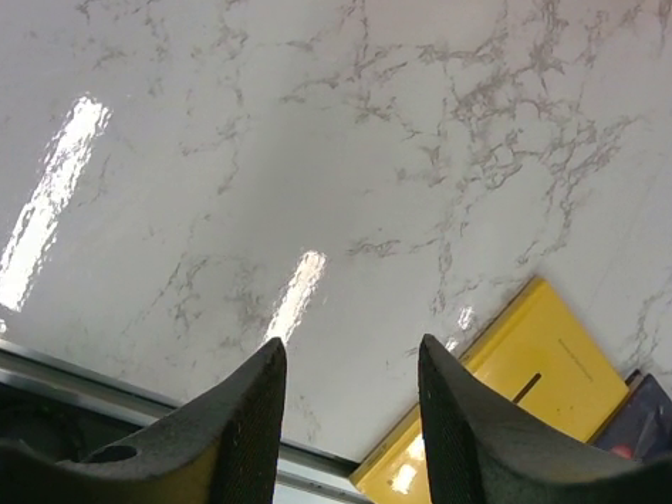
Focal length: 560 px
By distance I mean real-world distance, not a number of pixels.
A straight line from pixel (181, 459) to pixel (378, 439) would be 37.4 cm long.
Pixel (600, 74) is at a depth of 42.9 cm.
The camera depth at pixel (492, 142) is 41.2 cm.
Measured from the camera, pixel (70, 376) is 35.2 cm away.
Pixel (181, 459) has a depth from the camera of 7.3 cm.
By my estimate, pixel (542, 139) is 42.4 cm from the camera.
